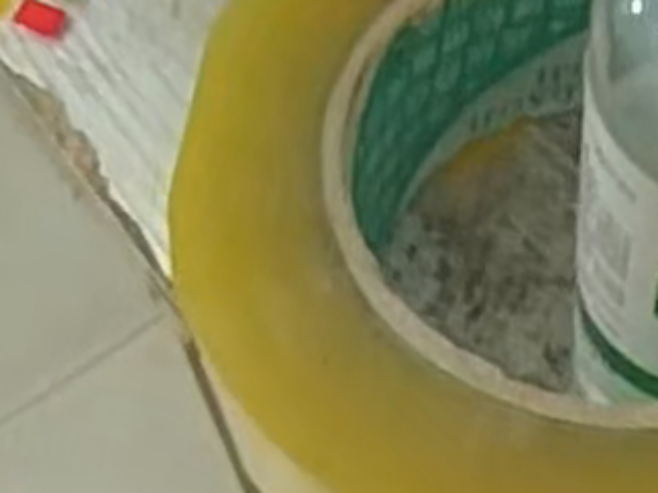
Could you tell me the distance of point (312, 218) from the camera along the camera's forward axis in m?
0.21

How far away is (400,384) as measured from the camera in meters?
0.19

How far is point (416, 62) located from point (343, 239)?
0.136ft

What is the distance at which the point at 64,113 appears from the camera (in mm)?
277

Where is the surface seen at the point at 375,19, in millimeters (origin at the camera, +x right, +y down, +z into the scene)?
(7, -32, 222)

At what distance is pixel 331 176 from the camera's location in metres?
0.21

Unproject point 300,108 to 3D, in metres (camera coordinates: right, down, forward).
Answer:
(-0.004, -0.019, 0.215)

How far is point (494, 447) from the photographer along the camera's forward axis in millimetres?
190

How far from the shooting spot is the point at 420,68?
0.771 ft

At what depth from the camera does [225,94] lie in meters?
0.22

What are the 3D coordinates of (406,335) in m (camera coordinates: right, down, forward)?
(0.010, 0.011, 0.195)

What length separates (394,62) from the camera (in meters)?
0.23

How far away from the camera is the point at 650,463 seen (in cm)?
18.6
